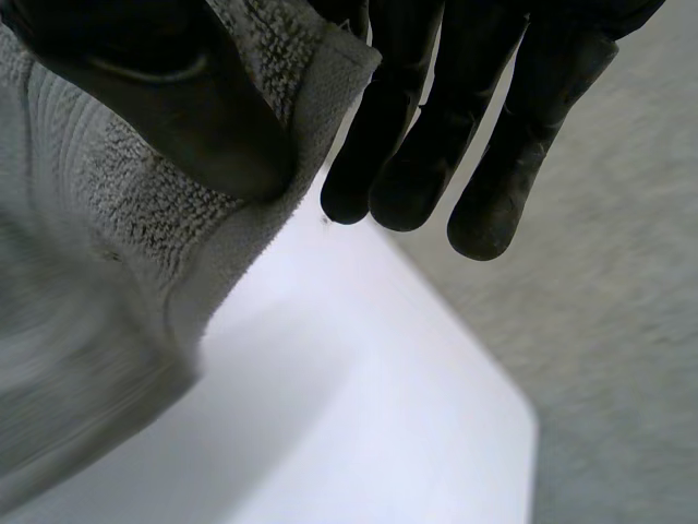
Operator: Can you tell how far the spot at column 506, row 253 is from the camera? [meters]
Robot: 0.648 meters
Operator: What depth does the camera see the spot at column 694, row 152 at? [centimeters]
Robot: 52.1 centimeters
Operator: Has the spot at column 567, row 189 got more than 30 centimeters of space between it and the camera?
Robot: yes
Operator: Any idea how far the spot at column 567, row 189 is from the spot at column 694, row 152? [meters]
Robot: 0.143 meters
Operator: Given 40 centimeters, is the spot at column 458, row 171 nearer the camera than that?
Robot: no
